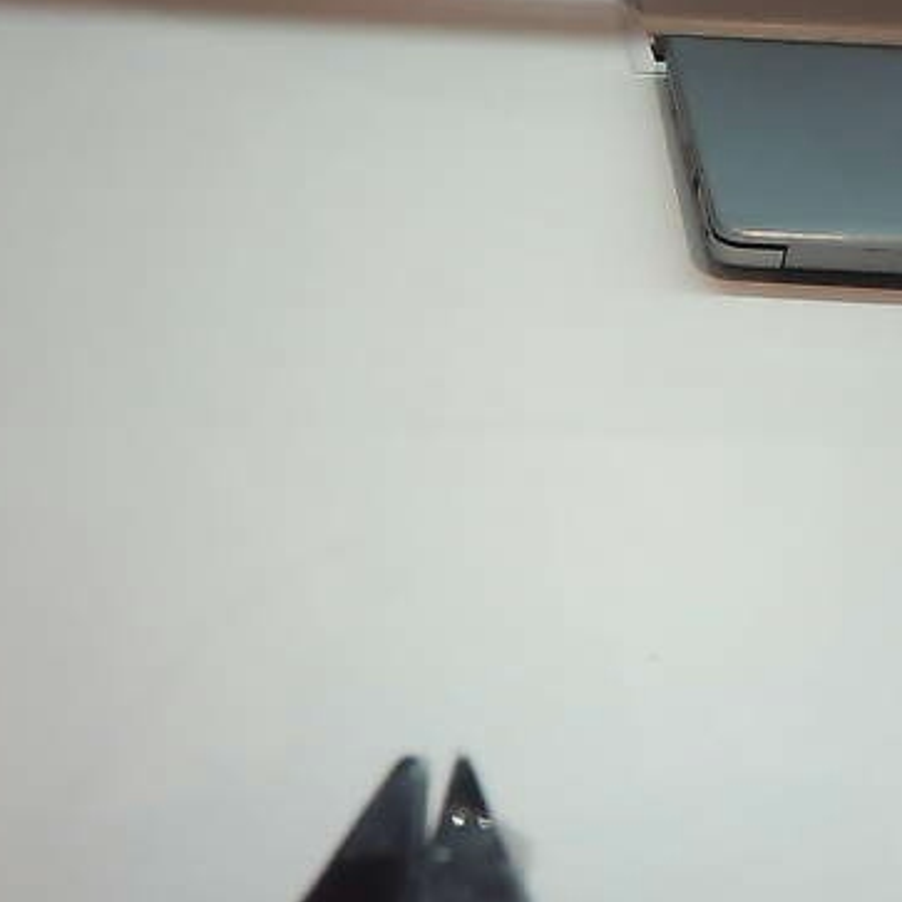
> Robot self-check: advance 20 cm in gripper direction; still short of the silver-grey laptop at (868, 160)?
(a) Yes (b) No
(a) Yes
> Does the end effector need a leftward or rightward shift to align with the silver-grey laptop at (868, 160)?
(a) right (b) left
(a) right
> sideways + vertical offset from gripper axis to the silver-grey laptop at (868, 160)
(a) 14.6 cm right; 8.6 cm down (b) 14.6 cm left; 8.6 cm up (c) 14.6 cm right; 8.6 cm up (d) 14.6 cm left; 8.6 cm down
(a) 14.6 cm right; 8.6 cm down
